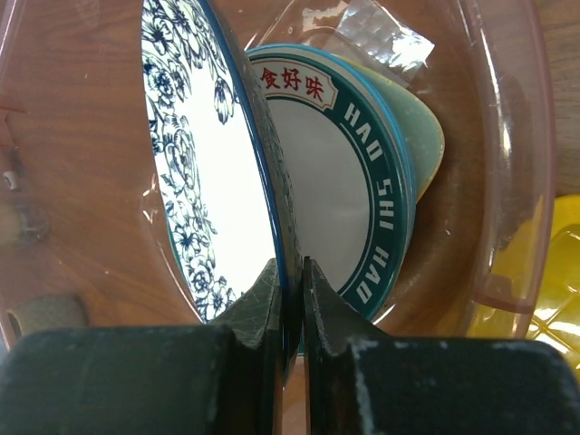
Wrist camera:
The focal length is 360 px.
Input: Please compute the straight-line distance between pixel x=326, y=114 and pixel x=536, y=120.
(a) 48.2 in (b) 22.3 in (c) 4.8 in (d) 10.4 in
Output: (c) 4.8 in
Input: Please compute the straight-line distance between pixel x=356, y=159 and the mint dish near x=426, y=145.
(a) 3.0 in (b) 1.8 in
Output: (b) 1.8 in
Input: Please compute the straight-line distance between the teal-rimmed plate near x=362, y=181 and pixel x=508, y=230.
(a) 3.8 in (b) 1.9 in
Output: (a) 3.8 in
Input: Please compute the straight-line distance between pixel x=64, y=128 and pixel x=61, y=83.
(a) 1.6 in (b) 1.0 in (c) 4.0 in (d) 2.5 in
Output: (d) 2.5 in
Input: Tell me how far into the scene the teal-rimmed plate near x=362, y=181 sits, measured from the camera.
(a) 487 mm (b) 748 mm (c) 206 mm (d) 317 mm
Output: (c) 206 mm
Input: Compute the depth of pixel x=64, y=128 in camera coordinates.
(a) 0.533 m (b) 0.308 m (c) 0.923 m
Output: (a) 0.533 m
